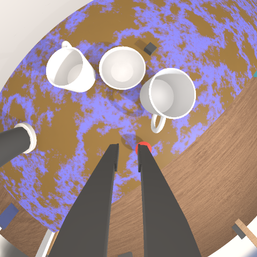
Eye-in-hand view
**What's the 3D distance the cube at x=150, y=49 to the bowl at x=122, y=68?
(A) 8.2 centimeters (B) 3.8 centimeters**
(A)

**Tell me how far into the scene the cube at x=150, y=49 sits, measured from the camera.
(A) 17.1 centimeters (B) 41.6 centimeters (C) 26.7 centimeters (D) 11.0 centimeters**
(C)

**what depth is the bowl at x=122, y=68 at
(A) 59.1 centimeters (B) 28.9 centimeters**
(B)

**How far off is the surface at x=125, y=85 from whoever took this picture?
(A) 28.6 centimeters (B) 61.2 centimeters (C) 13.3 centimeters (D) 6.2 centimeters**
(A)

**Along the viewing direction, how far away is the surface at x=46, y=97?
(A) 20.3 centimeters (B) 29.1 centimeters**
(B)

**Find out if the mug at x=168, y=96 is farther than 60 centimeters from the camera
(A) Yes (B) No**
(B)

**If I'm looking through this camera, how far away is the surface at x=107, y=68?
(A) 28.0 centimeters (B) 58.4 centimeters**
(A)

